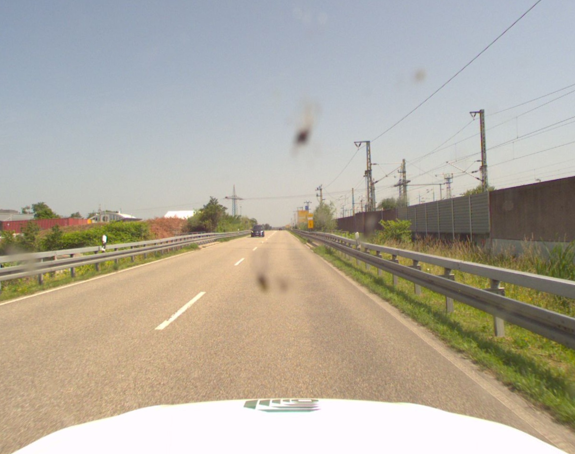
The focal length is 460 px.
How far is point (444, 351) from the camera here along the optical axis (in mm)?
5592

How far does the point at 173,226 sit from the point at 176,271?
43719mm

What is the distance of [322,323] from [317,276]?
274 inches

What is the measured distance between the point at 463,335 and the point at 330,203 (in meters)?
60.5

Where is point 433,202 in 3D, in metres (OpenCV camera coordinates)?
(9.56, -1.59, 30.46)

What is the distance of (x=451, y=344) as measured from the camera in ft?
19.1

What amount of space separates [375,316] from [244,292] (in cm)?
403

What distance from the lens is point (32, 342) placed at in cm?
627

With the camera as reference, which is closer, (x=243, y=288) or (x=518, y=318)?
(x=518, y=318)

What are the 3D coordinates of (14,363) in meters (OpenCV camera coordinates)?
(-3.14, 1.55, 5.18)

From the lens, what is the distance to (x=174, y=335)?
6556 mm

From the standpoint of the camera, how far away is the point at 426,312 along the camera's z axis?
7522 millimetres

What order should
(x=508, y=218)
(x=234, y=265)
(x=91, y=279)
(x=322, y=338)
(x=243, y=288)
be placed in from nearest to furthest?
1. (x=322, y=338)
2. (x=243, y=288)
3. (x=91, y=279)
4. (x=234, y=265)
5. (x=508, y=218)

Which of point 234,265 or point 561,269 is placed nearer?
point 561,269

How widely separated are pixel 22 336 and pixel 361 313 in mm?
5376

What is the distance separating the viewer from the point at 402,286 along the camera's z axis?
12.1 m

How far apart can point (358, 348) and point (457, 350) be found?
1177 mm

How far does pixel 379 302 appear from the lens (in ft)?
30.1

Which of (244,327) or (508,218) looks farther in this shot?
(508,218)

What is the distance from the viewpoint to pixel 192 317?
7.91 m

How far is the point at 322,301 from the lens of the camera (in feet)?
31.4

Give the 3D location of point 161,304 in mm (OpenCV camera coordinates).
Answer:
(-2589, 1553, 9315)

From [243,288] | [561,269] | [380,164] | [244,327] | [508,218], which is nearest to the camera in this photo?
[244,327]
